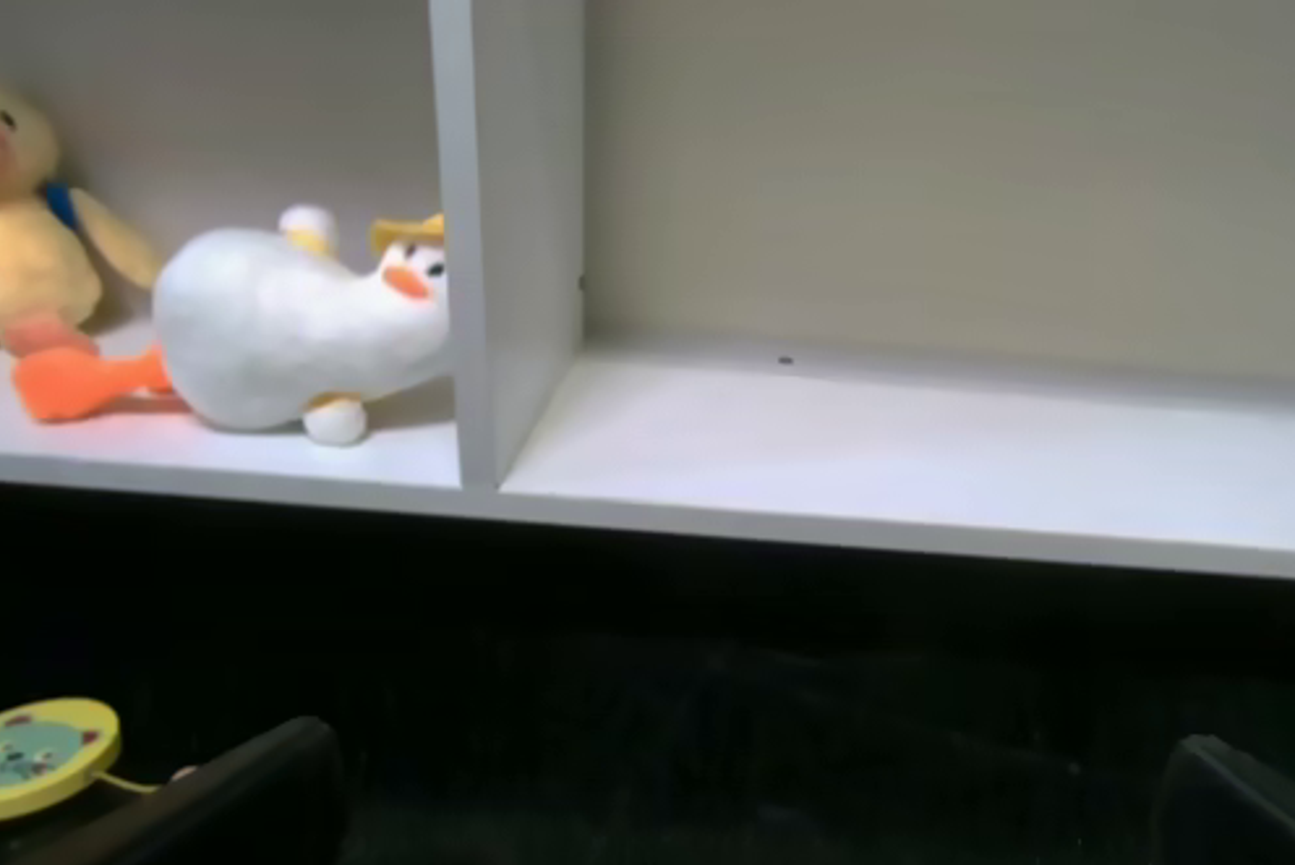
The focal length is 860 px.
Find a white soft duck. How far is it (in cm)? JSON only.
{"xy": [296, 338], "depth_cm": 34.8}
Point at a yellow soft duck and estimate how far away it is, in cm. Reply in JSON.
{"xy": [11, 286], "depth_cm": 41.3}
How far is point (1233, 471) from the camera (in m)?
0.41
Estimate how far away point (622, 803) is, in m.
0.33
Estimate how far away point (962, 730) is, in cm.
37.8
